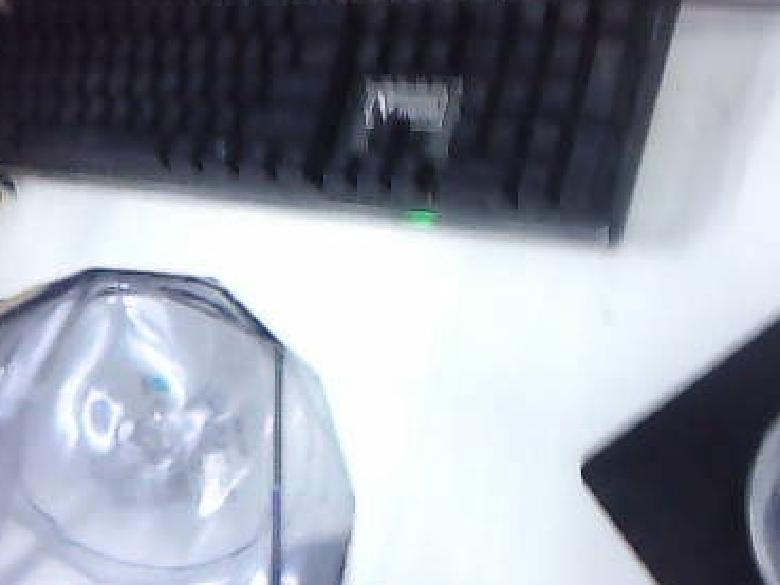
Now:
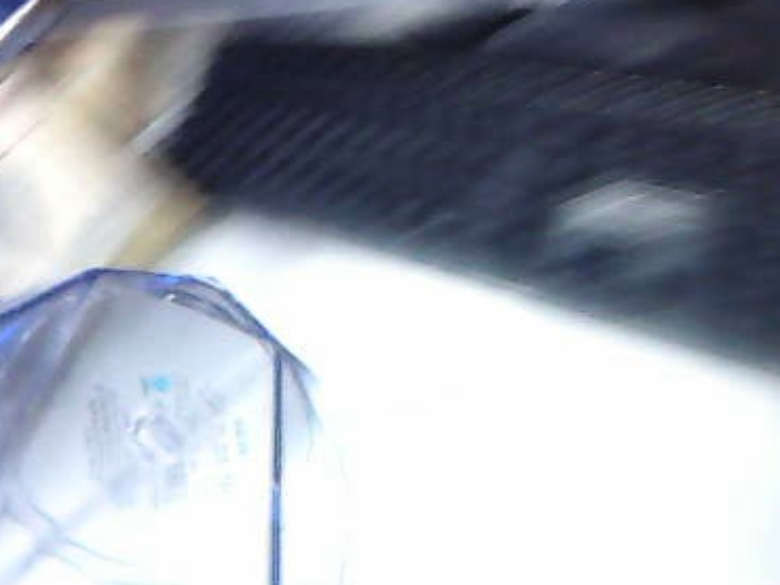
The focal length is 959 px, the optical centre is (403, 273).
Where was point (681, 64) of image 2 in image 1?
out of view
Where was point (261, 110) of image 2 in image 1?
[46, 61]
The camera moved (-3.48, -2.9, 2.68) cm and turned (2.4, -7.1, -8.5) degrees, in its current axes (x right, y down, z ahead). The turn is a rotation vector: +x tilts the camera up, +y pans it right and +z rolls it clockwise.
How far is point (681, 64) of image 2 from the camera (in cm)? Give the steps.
Same point in image 1: out of view, so can't triangulate
Depth by eye ≈ 42.6 cm
